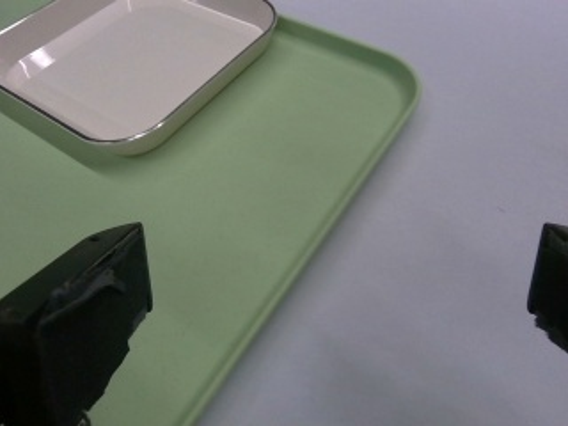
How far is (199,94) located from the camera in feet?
0.72

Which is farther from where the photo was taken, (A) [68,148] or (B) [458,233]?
(A) [68,148]

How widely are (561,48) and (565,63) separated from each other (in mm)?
16

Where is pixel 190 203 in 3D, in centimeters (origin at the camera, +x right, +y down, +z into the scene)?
(-4.6, -0.5, 19.7)

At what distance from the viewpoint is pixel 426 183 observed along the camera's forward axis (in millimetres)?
195

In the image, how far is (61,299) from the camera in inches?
2.49

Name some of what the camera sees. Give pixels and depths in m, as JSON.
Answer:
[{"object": "tray", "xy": [222, 205], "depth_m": 0.195}, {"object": "dish", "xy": [123, 61], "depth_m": 0.262}]

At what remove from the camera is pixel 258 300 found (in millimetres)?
167

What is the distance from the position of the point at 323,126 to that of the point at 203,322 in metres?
0.12

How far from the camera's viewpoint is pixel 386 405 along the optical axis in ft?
0.47

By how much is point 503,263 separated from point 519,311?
22 millimetres

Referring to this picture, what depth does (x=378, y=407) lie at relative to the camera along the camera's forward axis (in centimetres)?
14.3

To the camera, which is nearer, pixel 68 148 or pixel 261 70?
pixel 68 148

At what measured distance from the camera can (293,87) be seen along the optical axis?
23.7 centimetres

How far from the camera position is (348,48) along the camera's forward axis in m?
0.24

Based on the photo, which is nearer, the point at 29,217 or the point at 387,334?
the point at 387,334

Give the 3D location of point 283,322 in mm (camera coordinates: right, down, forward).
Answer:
(0, 46, 163)

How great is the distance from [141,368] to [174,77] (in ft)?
0.58
